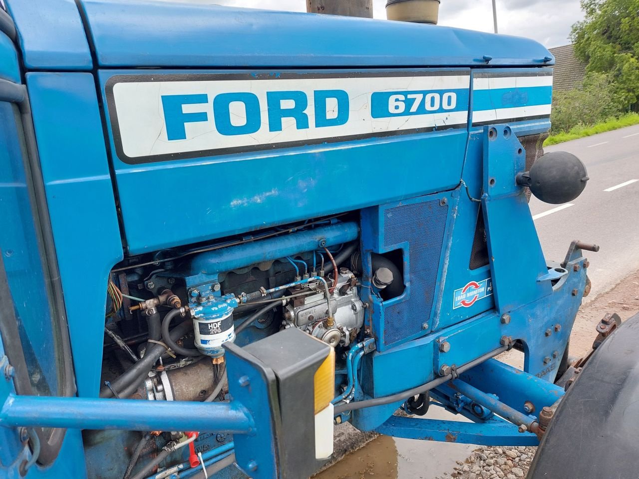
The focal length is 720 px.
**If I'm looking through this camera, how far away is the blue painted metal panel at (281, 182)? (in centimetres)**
157.3 centimetres.

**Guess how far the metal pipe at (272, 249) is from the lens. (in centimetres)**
165.8 centimetres.

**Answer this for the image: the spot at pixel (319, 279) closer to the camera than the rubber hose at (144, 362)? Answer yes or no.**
No.

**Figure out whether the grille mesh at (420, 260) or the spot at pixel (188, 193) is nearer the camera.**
The spot at pixel (188, 193).

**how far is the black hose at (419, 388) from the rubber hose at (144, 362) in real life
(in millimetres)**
755 millimetres.

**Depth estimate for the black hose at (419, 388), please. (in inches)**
75.2 inches.

